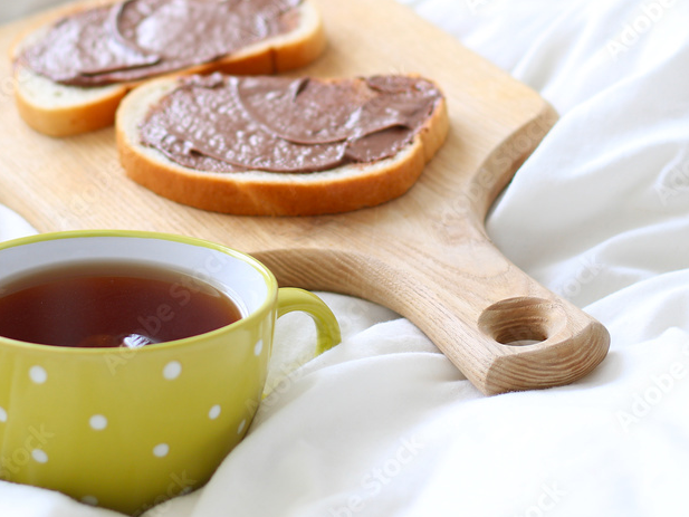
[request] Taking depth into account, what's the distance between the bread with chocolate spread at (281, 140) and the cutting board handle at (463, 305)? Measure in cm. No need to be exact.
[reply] 12 centimeters
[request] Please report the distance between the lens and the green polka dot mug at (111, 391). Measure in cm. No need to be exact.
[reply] 48 centimeters
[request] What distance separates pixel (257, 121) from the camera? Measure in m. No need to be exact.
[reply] 0.65 meters
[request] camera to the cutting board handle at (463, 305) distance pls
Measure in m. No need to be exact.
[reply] 0.56 meters
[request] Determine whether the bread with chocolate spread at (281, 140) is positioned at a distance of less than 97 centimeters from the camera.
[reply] Yes
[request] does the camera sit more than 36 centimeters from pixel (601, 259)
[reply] Yes
